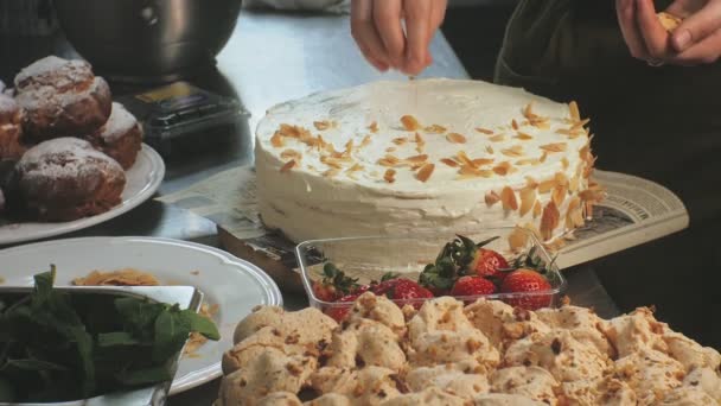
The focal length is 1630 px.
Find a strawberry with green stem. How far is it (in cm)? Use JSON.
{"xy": [335, 284], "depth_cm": 113.6}
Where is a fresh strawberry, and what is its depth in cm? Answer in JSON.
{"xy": [401, 290], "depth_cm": 108.2}
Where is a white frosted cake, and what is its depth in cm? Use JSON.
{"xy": [423, 160], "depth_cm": 132.8}
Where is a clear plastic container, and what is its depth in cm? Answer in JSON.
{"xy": [415, 262], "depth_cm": 120.3}
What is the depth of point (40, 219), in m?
1.397
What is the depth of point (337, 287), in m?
1.134
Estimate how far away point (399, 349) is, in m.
0.873
